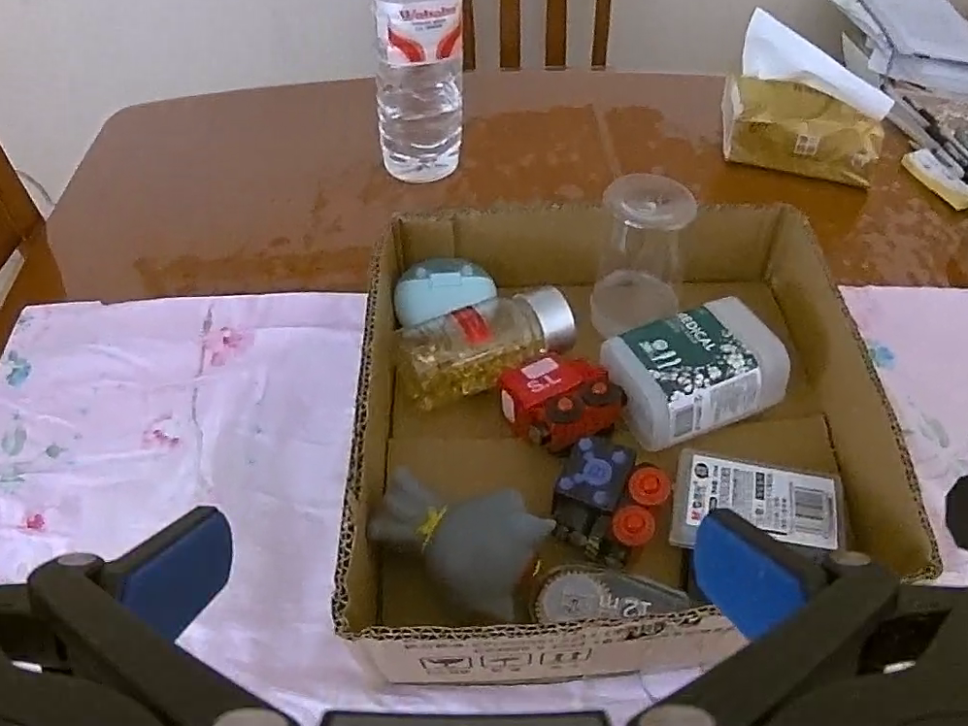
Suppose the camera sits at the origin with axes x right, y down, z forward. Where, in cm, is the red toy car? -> (4.5, 2.9, 35.1)
